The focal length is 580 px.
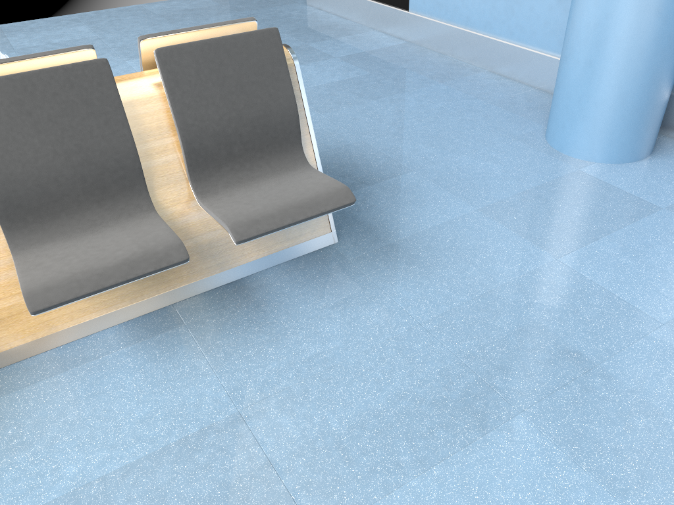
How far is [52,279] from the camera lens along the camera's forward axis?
1771 millimetres

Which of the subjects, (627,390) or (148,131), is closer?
(627,390)

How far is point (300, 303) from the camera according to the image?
2.29 m

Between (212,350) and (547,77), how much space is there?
3.15 m

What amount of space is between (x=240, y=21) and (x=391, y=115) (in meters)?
1.64

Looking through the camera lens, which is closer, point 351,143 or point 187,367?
point 187,367

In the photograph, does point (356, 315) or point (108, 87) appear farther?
point (356, 315)

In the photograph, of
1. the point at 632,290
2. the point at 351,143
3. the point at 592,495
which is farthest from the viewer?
the point at 351,143

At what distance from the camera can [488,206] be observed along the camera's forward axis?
285cm

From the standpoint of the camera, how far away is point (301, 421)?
5.97ft

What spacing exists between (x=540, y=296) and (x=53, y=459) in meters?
1.78

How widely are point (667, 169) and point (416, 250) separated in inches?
62.1

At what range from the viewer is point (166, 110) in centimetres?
217

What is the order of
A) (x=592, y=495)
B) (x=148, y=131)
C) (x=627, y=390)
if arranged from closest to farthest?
(x=592, y=495) → (x=627, y=390) → (x=148, y=131)

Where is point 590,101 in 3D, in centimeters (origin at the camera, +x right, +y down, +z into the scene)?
(133, -79, 306)

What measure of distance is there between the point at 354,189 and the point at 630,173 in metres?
1.46

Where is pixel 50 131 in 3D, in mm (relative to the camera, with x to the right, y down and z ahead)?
(-948, -402, 1931)

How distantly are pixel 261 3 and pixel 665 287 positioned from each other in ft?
18.3

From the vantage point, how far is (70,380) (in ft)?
6.51

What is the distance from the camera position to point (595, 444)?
5.67ft

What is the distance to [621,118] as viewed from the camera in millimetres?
3034

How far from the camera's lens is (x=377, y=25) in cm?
550

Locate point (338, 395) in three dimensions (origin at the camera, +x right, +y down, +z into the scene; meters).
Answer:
(0.01, 0.47, 1.90)
